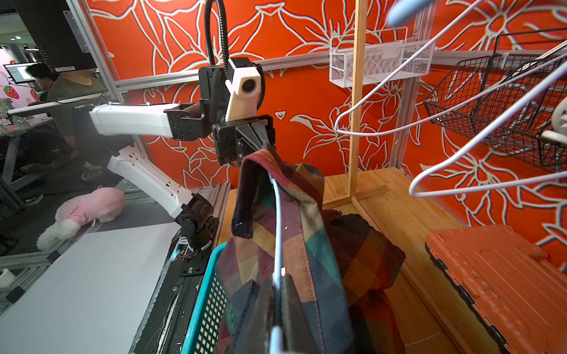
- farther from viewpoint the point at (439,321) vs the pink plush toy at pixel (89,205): The pink plush toy at pixel (89,205)
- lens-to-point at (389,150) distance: 33.8 in
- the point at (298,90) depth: 28.3 in
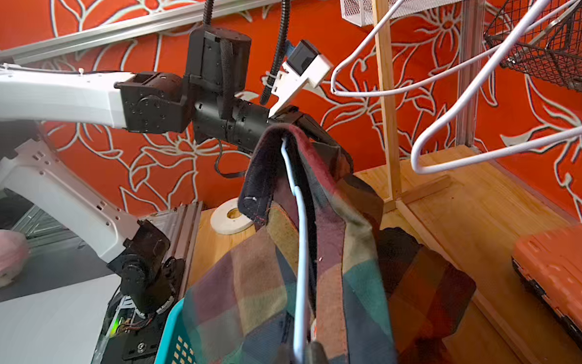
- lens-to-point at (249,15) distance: 27.4 in
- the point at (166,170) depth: 33.2 in
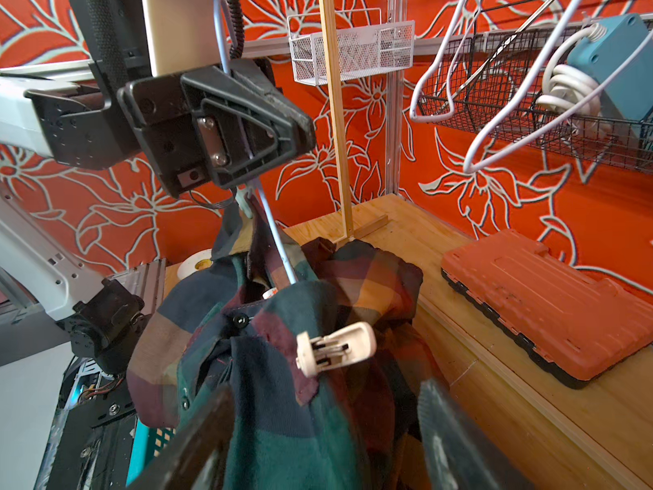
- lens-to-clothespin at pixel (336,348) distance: 4.8 in
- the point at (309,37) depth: 21.4 in
